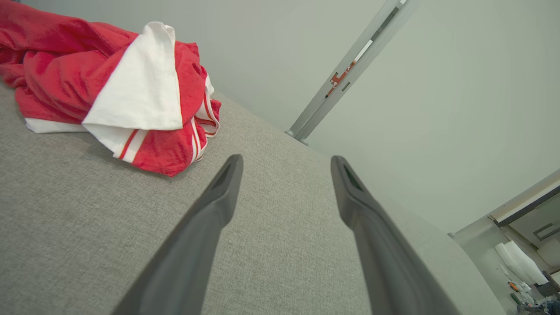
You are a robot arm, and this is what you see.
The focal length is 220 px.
Q: Distance of the garment near 113,87 from the lens? Answer in a sentence.
A: It's roughly 18.6 cm from the lens.
Q: What's the distance from my viewpoint to the spot at pixel 514,135? Tell me briefly.
A: Roughly 74.9 cm.
Q: Please determine how far apart the spot at pixel 120,163 and the garment near 113,87 are. Answer in a sentence.
A: It's about 7.4 cm.
Q: Depth comparison between the spot at pixel 348,92 and the spot at pixel 313,17: which is farther? Answer in a sentence.
A: The spot at pixel 348,92 is farther.
